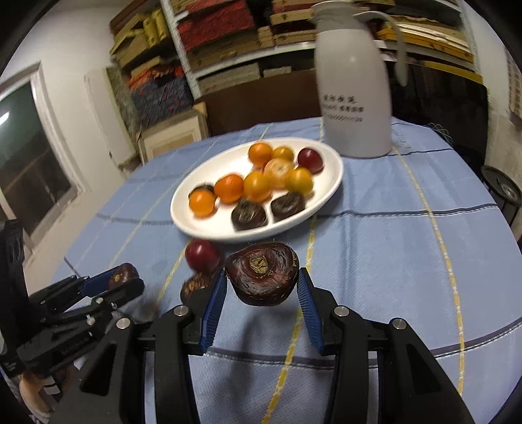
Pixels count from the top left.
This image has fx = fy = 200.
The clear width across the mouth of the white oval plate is 0.248 m.
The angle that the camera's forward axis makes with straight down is 52°.
